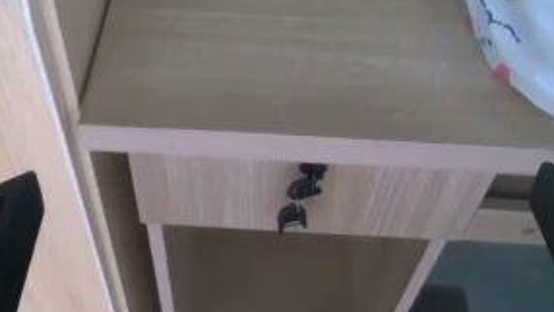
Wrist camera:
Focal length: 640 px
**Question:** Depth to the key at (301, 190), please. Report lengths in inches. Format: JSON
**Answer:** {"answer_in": 20.1}

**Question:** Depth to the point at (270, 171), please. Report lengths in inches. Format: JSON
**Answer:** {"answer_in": 19.9}

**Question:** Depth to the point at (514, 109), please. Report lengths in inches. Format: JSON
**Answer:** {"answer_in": 19.7}

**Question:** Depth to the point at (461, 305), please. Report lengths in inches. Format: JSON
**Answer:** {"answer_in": 45.9}

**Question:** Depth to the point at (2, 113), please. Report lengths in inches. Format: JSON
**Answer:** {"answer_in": 17.8}

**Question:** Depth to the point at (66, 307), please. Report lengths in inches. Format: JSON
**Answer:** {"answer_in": 26.7}

